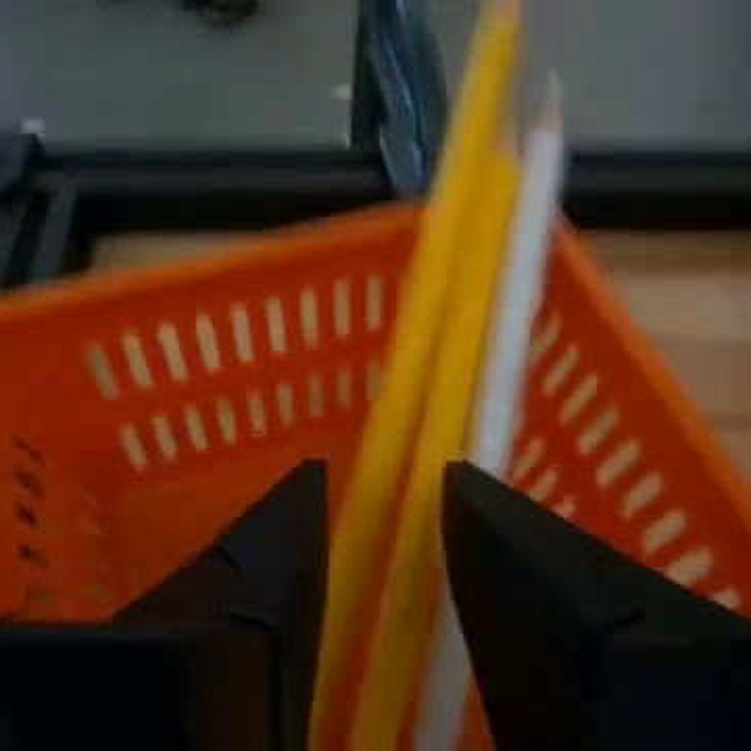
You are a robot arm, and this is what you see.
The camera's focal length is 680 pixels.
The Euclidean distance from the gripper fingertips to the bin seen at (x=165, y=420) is 2.3 in.
